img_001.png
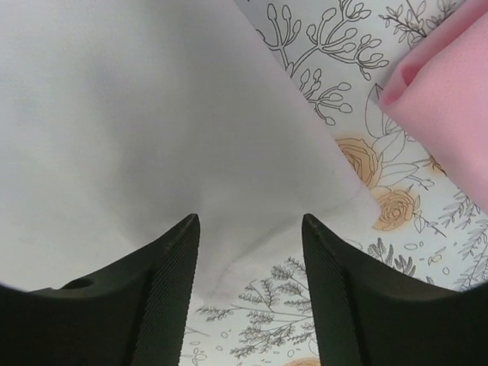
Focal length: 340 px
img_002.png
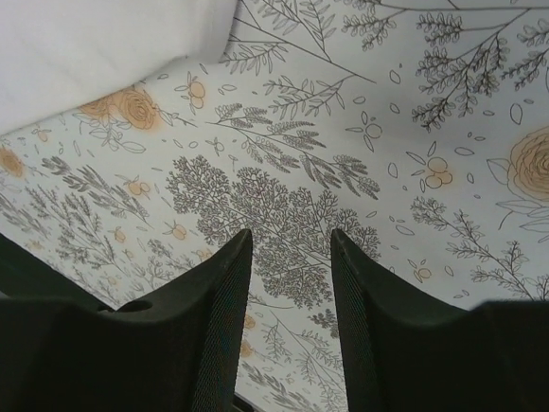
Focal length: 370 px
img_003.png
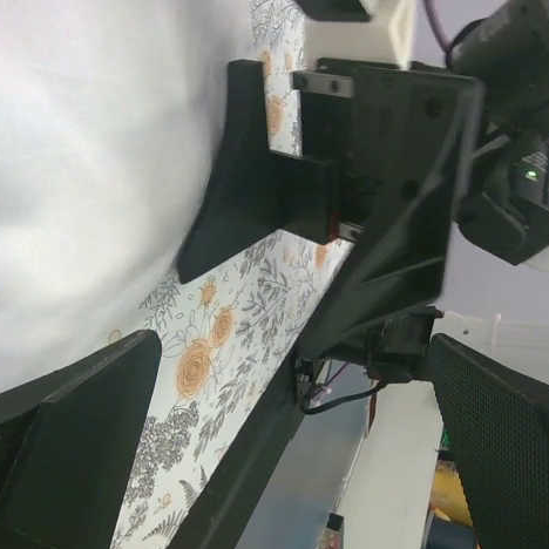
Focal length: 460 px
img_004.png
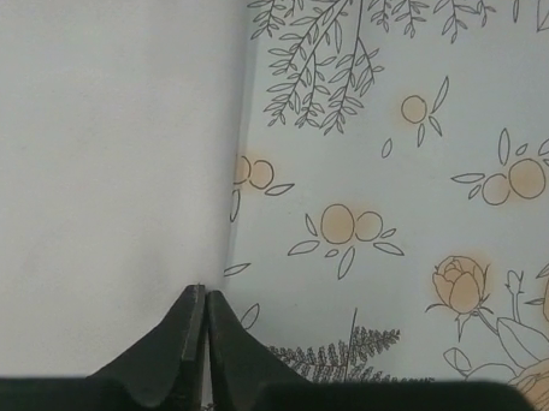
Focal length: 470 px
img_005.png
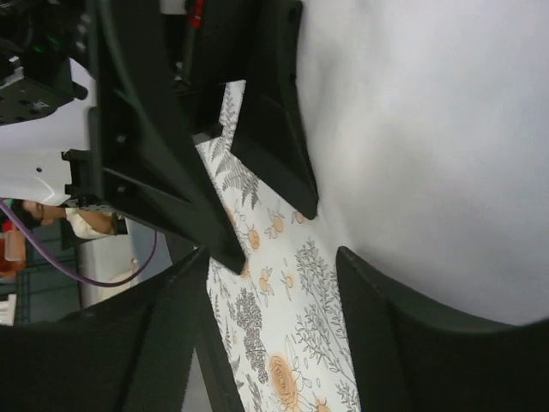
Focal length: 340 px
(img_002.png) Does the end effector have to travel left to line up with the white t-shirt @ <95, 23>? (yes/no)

Yes

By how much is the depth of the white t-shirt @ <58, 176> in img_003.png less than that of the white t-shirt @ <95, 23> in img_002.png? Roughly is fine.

54 mm

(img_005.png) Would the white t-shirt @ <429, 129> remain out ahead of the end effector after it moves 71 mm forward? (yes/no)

No

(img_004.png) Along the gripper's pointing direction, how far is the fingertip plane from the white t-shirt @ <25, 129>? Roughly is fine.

44 mm

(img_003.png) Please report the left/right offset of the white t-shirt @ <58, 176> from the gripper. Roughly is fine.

Left: 87 mm

